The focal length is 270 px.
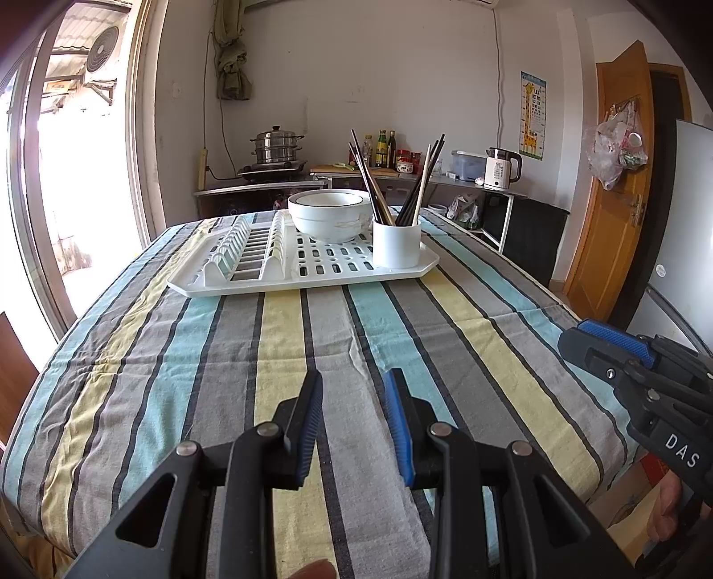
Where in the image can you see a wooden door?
(620,178)

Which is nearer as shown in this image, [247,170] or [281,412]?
[281,412]

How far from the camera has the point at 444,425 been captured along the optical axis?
7.7 centimetres

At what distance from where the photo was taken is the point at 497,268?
1.337ft

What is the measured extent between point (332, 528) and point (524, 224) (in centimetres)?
197.3

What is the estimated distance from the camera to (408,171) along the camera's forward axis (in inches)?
56.57

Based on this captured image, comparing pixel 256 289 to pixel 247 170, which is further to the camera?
pixel 247 170

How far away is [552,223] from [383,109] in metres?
1.39

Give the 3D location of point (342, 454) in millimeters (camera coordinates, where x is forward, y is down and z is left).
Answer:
(159, 96, 7)

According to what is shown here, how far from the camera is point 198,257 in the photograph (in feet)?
1.31

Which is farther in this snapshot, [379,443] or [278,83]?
[278,83]

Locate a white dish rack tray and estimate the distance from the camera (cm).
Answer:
(250,285), 31.4 cm

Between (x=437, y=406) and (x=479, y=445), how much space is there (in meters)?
0.13

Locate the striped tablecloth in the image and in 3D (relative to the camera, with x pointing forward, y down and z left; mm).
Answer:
[285, 356], at (234, 45, 58)

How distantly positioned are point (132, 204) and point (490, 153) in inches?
70.99

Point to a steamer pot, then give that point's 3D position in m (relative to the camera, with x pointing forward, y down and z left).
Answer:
[276,144], at (1.231, -0.852, 0.397)

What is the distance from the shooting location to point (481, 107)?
1297 millimetres

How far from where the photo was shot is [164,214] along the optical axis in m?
0.99

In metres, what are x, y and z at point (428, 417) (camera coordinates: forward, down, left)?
(0.085, 0.038, -0.026)

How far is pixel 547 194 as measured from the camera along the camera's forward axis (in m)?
1.59

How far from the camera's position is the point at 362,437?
171 mm

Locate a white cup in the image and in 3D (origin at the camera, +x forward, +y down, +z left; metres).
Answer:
(395,245), at (0.346, -0.079, -0.056)
